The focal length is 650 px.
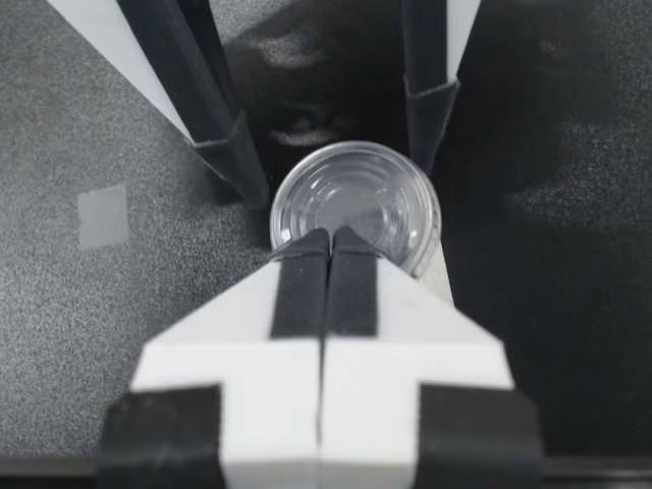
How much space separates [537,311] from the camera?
0.19 meters

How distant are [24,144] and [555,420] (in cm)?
20.7

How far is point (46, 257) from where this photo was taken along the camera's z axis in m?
0.23

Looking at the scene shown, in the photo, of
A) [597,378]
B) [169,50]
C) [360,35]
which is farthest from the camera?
[360,35]

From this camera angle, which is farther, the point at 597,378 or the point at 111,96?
the point at 111,96

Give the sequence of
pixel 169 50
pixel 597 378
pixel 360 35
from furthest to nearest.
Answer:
pixel 360 35 > pixel 597 378 > pixel 169 50

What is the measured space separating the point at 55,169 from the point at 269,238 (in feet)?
0.29

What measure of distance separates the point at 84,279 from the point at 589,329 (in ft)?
0.54

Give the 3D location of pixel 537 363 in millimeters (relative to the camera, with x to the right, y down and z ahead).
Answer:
(61, 31, 184)

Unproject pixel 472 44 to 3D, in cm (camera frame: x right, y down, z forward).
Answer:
(4.9, -6.9, 21.4)

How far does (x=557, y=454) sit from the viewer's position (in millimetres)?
178

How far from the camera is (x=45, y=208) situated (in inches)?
9.24

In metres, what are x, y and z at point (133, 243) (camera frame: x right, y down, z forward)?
(-0.065, -0.003, 0.223)

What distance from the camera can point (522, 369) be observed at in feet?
0.61

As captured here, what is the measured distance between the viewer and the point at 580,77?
0.667ft

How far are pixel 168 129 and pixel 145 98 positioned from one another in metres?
0.02

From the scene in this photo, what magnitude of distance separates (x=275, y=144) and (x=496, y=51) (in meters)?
0.08

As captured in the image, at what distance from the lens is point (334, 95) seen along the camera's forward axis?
8.69 inches

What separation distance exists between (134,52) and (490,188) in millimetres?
115

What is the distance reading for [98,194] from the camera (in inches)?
9.11

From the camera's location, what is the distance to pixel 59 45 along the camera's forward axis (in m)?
0.25

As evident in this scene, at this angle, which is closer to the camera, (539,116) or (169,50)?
(169,50)
